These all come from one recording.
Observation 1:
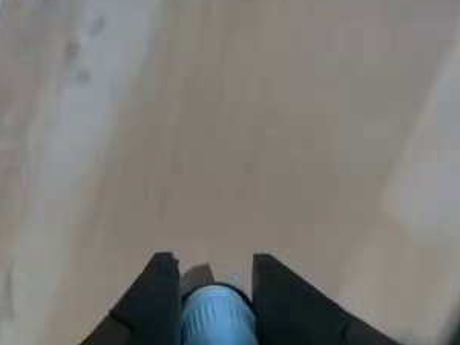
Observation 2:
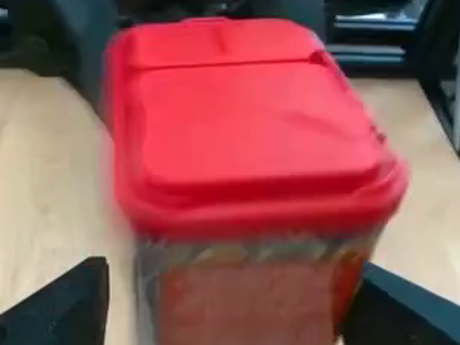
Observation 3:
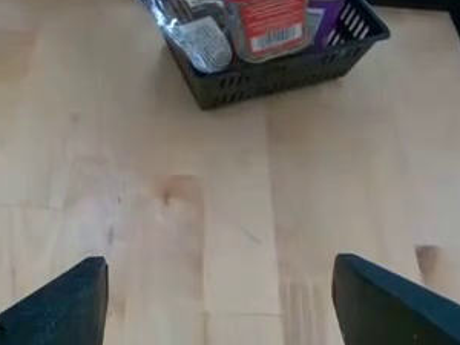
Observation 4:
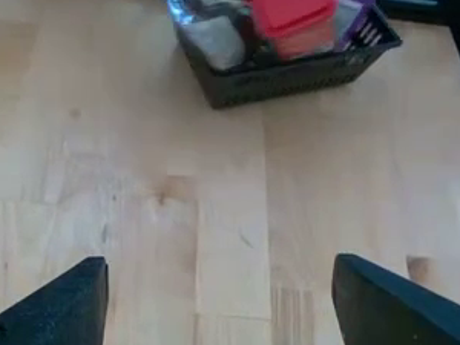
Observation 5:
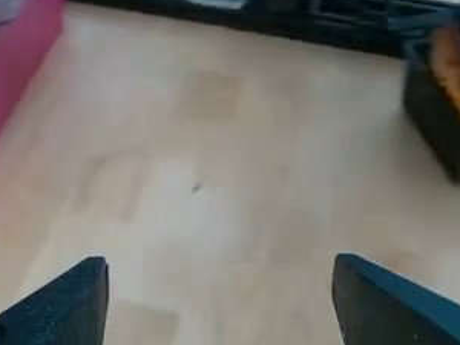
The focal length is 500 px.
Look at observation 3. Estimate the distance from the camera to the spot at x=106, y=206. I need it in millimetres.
322
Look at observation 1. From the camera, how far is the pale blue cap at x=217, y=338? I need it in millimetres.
85
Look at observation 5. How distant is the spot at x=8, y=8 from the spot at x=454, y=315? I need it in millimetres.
365
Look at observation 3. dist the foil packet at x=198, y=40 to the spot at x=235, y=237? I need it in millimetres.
138
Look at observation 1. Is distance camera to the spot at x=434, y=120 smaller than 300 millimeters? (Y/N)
Y
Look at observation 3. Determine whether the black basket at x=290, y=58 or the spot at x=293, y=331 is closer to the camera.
spot at x=293, y=331
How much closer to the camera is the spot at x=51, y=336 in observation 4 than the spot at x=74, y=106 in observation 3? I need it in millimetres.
297
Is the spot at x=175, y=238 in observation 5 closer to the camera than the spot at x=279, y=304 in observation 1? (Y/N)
N
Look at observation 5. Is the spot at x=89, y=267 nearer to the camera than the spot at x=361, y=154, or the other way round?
spot at x=89, y=267
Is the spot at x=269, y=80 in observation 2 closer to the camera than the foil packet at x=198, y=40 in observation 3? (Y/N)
Y
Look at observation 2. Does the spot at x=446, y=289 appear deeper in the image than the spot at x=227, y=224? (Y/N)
Y
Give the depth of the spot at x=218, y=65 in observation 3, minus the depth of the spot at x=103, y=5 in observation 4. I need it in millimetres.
-81
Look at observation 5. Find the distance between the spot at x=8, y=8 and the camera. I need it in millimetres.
351
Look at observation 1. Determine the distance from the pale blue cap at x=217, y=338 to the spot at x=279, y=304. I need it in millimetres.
13
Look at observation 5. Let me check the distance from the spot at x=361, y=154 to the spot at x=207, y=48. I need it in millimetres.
164
